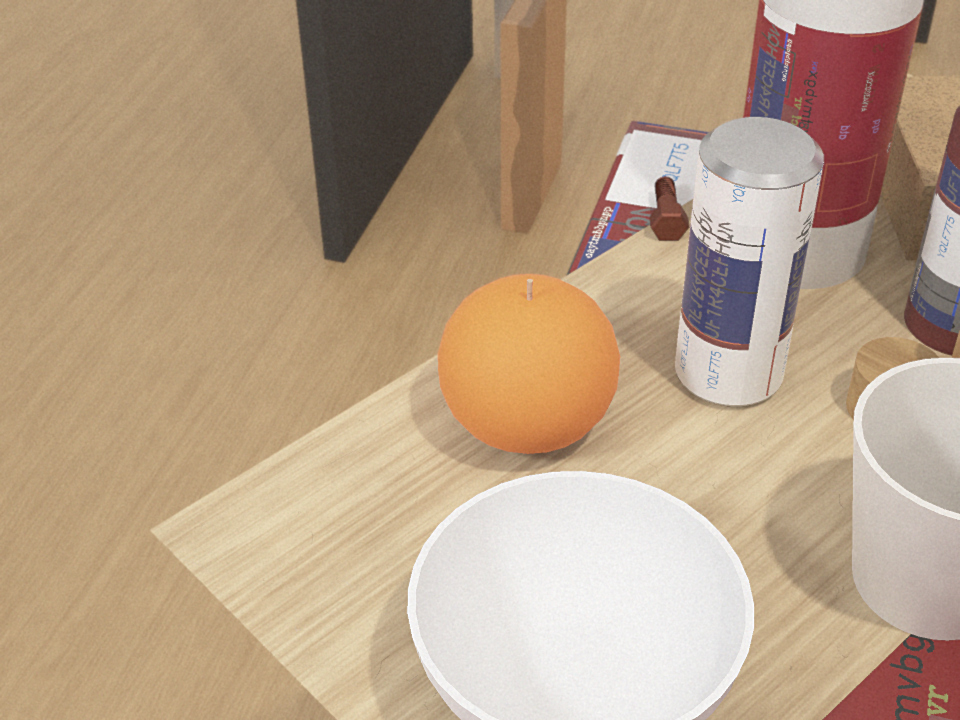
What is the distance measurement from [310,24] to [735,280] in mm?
1412

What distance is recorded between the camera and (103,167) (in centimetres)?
239.4

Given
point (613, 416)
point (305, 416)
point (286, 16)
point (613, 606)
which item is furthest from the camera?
point (286, 16)

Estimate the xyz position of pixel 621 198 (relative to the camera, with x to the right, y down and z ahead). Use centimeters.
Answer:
(8.2, -9.3, 79.0)

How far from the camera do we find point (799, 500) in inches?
24.18

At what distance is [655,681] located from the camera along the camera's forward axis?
537mm

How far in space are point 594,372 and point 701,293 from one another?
0.067 meters

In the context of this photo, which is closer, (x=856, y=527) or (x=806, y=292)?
(x=856, y=527)

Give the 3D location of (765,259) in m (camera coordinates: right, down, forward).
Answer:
(0.124, -0.044, 0.595)

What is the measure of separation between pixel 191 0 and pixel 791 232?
97.65 inches

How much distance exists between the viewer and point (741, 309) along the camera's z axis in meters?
0.614

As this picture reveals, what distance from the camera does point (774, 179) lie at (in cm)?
57.0

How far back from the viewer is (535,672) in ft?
1.780

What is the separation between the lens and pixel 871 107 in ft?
2.149

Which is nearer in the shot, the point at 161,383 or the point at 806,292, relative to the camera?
the point at 806,292

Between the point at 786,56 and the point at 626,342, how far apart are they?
0.523 feet

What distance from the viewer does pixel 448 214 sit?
89.69 inches
